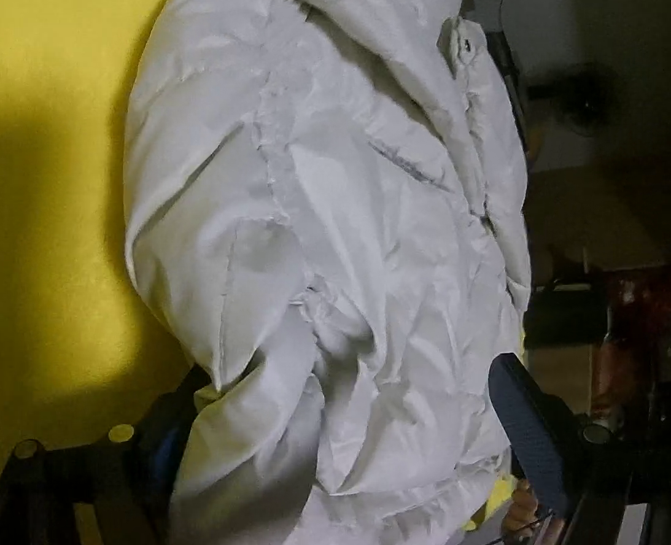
Operator: Check: the surface at (148, 148) nearer than 200 millimeters to camera?
[a] Yes [b] No
Robot: a
Operator: Please determine how far apart the surface at (86, 178) and the surface at (148, 148) are.
[a] 61 millimeters [b] 13 millimeters [c] 131 millimeters [d] 28 millimeters
Robot: d
Operator: What distance separates the surface at (231, 516) from the camera?
[a] 73 millimeters [b] 46 millimeters
Robot: a
